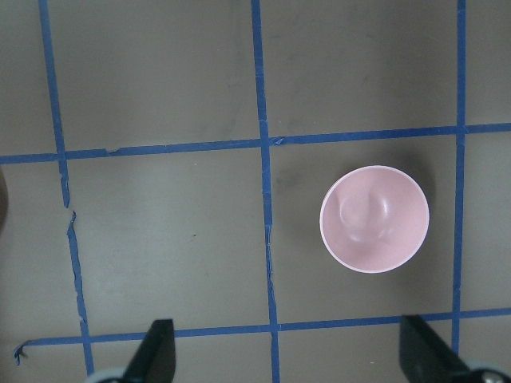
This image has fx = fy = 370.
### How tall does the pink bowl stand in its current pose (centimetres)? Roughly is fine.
5

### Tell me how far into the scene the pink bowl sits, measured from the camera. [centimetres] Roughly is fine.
45

